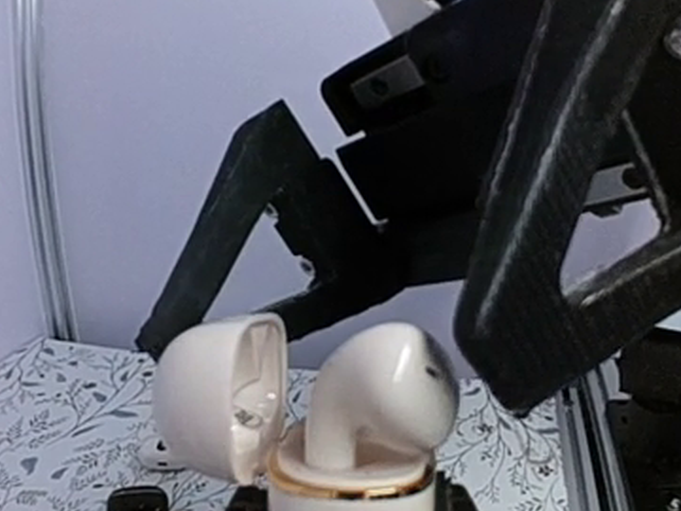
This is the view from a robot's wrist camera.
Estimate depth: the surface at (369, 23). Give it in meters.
0.689 m
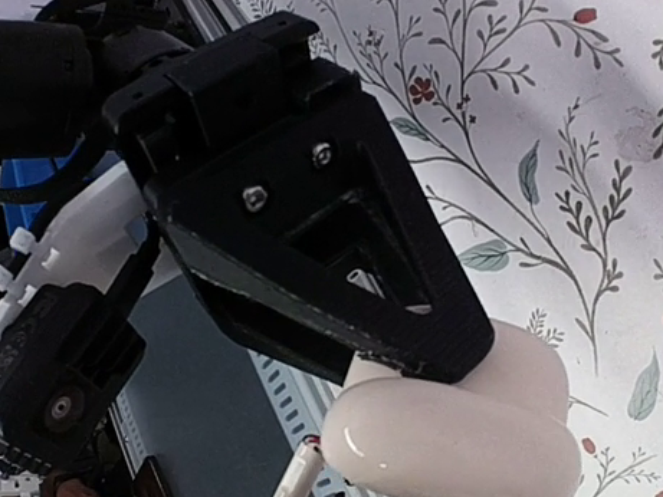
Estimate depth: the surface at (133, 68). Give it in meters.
0.162 m
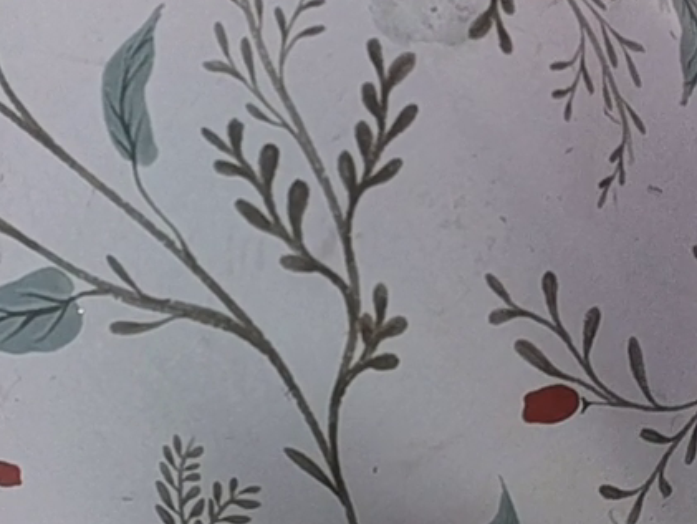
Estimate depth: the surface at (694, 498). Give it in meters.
0.092 m
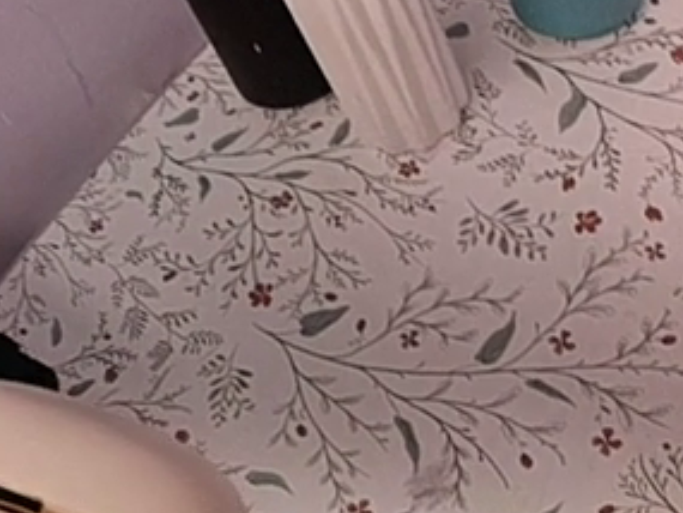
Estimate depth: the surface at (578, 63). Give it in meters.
0.534 m
